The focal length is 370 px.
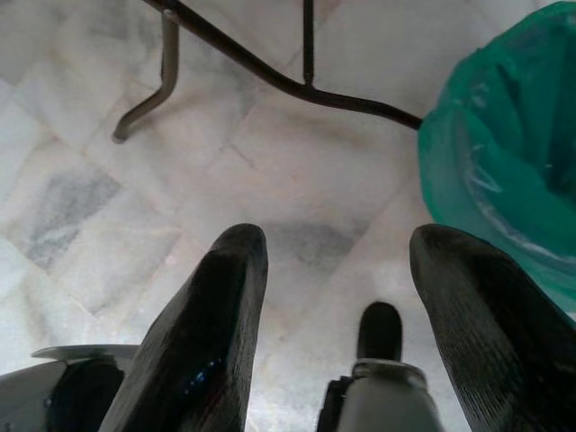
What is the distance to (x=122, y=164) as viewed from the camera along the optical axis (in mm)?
761

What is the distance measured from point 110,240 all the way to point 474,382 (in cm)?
78.2

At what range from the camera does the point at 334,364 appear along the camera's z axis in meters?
0.61

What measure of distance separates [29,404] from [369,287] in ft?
1.60

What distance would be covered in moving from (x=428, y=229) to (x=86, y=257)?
2.622ft

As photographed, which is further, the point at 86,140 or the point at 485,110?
the point at 86,140

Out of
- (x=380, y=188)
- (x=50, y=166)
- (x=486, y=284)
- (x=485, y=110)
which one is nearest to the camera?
(x=486, y=284)

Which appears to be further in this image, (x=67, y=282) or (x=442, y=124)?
(x=67, y=282)

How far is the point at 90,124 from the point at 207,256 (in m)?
0.86

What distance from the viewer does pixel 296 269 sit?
649 mm

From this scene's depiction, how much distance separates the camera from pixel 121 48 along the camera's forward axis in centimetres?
82.4

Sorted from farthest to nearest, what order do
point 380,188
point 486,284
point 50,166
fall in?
1. point 50,166
2. point 380,188
3. point 486,284

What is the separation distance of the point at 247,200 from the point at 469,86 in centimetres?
43.3

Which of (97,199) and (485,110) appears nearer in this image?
(485,110)

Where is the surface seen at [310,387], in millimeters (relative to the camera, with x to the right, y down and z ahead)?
(40, 306, 614)

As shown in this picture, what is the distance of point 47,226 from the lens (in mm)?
780

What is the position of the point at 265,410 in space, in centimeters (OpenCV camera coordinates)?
(-3.7, 35.2, 62.2)

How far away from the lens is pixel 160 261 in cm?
70.5

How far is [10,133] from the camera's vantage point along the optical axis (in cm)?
85.1

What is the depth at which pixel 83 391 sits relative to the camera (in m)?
0.30

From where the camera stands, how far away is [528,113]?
0.38 metres

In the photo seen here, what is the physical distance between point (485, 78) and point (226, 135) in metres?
0.48

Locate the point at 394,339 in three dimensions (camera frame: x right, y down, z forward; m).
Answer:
(0.178, 0.214, 0.587)
